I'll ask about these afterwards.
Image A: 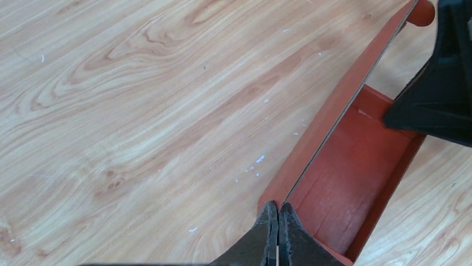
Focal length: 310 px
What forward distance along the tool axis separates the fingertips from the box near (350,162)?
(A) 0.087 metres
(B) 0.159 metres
A
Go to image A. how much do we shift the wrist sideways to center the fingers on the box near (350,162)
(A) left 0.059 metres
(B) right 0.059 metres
B
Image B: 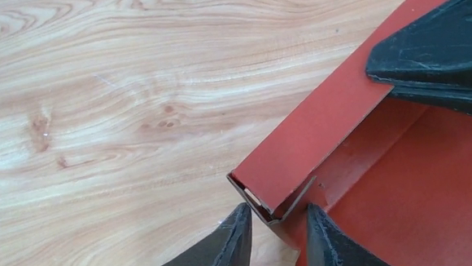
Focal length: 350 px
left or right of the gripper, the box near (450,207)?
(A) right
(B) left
A
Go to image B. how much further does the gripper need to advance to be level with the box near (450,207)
0.021 metres
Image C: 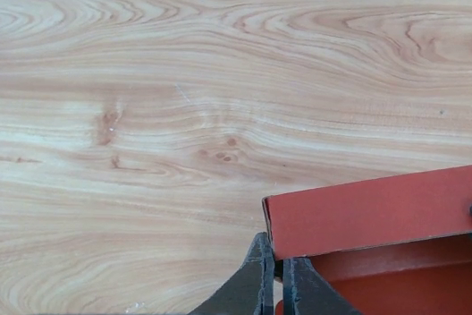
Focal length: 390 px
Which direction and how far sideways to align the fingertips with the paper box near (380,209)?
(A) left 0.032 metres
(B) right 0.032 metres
B
